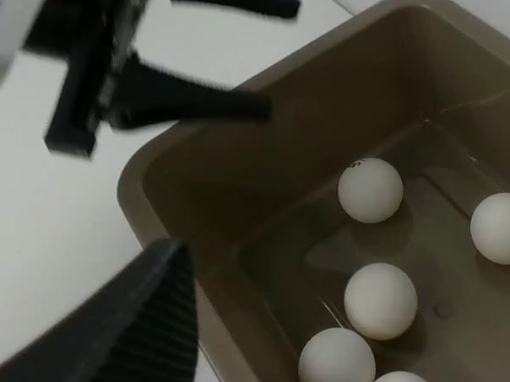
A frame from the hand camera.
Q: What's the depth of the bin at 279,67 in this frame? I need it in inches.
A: 18.0 in
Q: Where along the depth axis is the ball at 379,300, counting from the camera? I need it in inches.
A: 16.2 in
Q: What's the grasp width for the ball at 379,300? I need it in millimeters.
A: 41 mm
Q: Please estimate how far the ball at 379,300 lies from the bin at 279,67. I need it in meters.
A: 0.148 m
